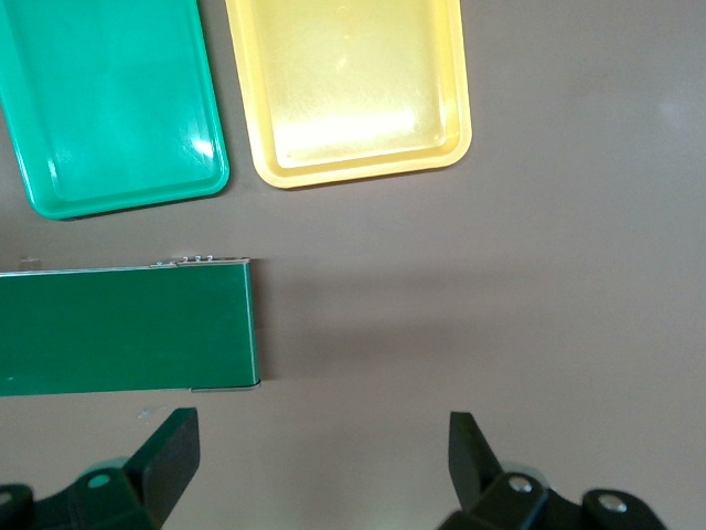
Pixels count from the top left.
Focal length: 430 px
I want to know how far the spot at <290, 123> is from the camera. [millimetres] From the viewpoint of this photo, the spot at <290, 123> is 527 millimeters away.
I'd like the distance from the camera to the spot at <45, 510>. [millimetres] The depth of the spot at <45, 510> is 102 millimeters.
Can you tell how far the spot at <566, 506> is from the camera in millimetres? The depth of the spot at <566, 506> is 104 millimeters.
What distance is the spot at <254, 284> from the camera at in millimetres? The range from the camera to the spot at <254, 284> is 562 millimeters.
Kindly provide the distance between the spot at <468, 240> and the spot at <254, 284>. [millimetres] The direct distance between the spot at <468, 240> and the spot at <254, 284> works out to 285 millimeters.
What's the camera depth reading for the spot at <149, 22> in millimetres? The camera's distance to the spot at <149, 22> comes out to 508 millimeters.
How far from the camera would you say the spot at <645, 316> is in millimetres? The spot at <645, 316> is at a depth of 568 millimeters.
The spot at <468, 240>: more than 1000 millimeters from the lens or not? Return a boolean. False
